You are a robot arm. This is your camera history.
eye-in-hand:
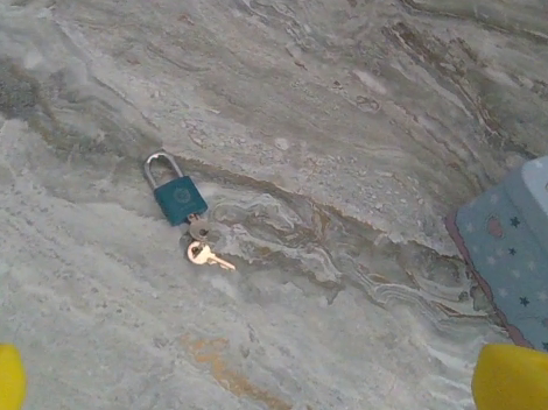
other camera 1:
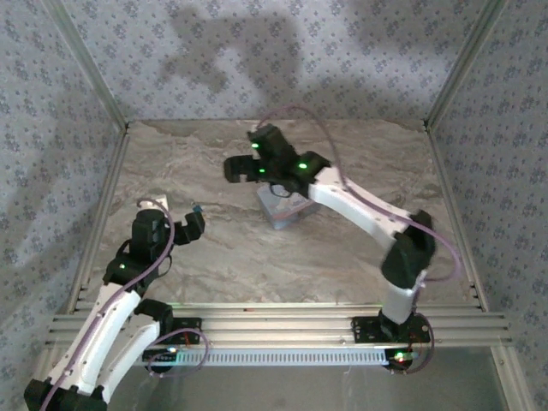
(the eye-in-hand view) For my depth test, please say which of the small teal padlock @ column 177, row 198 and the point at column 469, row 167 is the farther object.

point at column 469, row 167

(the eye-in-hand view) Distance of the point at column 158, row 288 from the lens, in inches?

10.1

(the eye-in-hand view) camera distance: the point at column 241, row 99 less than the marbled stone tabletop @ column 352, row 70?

Yes

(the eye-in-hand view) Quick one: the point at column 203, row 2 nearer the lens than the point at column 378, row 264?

No

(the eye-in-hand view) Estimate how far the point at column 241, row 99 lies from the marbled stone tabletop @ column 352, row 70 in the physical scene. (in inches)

4.4

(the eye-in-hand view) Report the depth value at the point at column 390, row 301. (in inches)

12.0

